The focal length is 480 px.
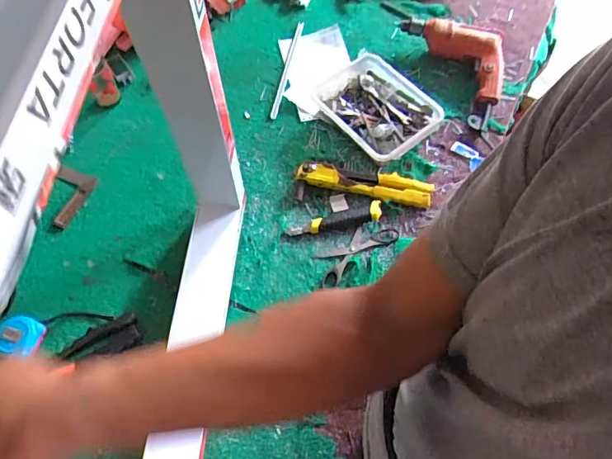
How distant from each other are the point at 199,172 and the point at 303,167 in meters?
0.21

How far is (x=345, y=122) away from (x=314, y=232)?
0.731 feet

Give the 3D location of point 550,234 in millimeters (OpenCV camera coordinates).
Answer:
(117, 3, 230)

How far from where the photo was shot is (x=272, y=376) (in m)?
0.35

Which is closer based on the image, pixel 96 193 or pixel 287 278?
pixel 287 278

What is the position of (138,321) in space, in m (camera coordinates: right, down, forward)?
(-0.270, 0.149, 0.780)

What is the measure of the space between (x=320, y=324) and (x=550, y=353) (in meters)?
0.16

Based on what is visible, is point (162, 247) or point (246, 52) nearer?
point (162, 247)

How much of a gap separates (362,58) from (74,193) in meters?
0.62

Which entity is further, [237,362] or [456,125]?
[456,125]

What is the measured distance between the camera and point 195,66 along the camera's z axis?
1.796ft

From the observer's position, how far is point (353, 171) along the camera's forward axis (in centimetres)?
89.8

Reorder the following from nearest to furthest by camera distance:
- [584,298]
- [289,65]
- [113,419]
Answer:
1. [584,298]
2. [113,419]
3. [289,65]

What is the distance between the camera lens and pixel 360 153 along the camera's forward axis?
922mm

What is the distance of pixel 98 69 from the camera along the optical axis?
3.146 feet

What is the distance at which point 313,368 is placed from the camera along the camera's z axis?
0.35 m

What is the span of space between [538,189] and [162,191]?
777 mm

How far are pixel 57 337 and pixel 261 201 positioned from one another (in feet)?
1.34

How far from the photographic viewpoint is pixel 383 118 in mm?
916

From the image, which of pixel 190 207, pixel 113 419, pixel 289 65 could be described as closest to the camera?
pixel 113 419

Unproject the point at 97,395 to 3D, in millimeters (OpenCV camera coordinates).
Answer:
(-144, 115, 334)

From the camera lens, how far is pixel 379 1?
3.729ft

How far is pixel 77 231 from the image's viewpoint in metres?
0.87
